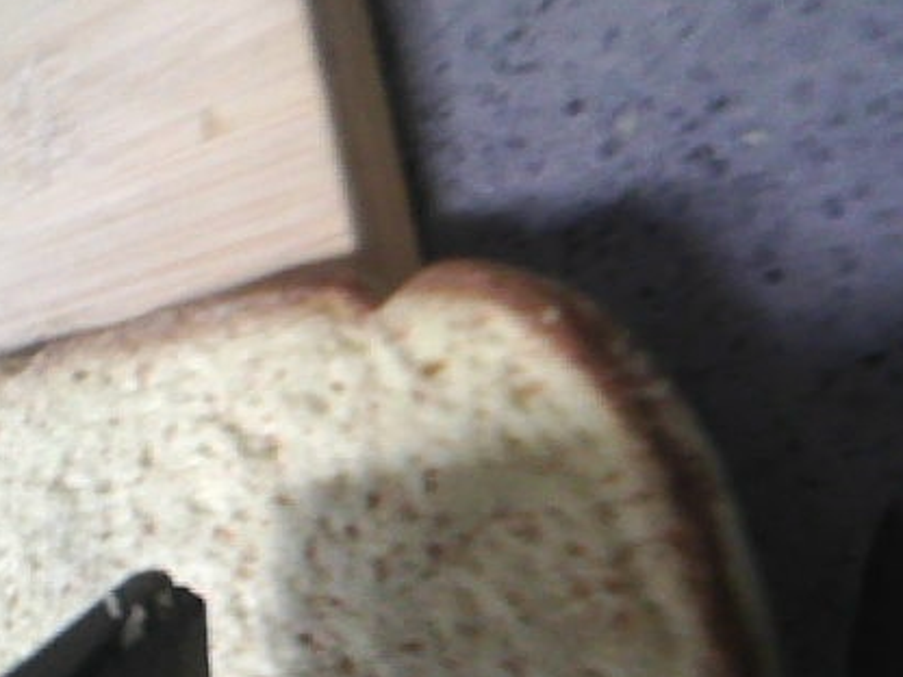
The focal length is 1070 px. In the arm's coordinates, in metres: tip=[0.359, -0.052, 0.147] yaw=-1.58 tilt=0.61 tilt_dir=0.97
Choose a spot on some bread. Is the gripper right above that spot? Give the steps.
Bread: pixel (448, 519)
Where the gripper would land: (563, 622)
Gap right in the picture ≈ -0.015 m
Gap up in the picture ≈ 0.012 m
Picture right, in the arm's axes = (cos(yaw), sin(yaw)) = (cos(-1.58), sin(-1.58)) = (-0.009, -1.000)
Picture up, in the arm's axes = (-sin(yaw), cos(yaw)) = (1.000, -0.009)
Move = gap right * picture right + gap up * picture up = -0.015 * (-0.009, -1.000) + 0.012 * (1.000, -0.009) = (0.012, 0.015) m
New position = tip + move = (0.359, -0.052) + (0.012, 0.015) = (0.371, -0.037) m
Distance to move = sqrt(0.012^2 + 0.015^2) = 0.019 m
Lined up (within 0.02 m)? 0.019 < 0.02, so yes
